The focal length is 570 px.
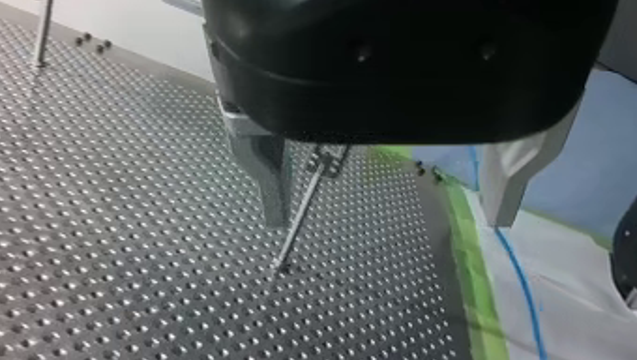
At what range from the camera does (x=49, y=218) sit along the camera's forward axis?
1.582ft

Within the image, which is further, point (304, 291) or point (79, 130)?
point (79, 130)

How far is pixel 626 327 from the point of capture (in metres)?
0.711

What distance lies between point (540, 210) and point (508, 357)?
0.547m

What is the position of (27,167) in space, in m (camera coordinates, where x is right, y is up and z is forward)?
(-0.262, 0.011, 0.528)

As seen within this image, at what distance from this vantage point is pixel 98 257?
45.9cm

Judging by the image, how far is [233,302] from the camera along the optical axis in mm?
469

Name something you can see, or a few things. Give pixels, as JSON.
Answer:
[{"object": "cable", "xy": [529, 297]}, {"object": "thin clip-topped post", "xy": [300, 210]}]

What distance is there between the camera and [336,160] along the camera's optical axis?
19.20 inches

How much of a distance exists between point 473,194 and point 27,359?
67.6 centimetres

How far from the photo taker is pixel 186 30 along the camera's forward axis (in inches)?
49.73

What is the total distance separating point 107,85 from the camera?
0.737m

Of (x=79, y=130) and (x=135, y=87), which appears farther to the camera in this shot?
(x=135, y=87)

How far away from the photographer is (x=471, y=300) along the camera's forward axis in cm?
60.4

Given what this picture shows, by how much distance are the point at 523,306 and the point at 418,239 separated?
0.142 m

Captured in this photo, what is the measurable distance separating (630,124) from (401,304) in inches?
34.27

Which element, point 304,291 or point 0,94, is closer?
point 304,291

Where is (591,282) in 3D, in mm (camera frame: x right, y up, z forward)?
(381, -143, 780)
